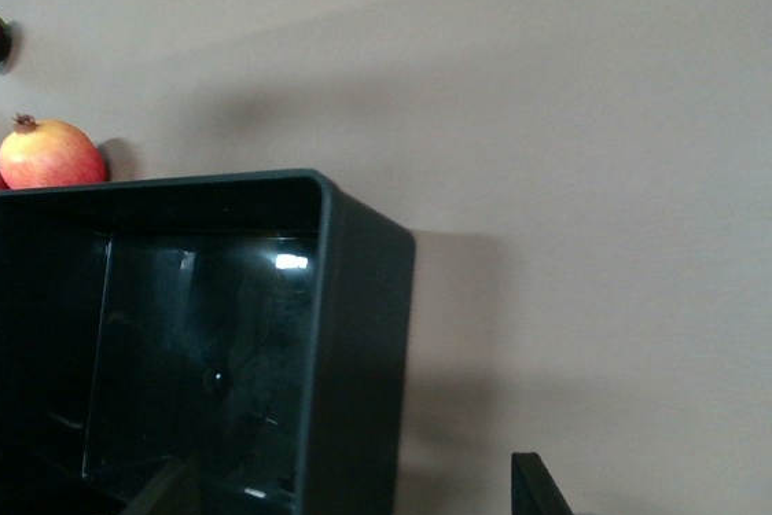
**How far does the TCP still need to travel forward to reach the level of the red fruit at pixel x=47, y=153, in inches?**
Around 11.1 inches forward.

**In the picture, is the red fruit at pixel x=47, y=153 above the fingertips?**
Yes.

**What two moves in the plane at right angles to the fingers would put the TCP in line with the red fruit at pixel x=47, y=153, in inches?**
About 10.4 inches to the left and 4.9 inches up.

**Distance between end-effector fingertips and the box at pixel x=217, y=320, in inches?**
9.9 inches away.

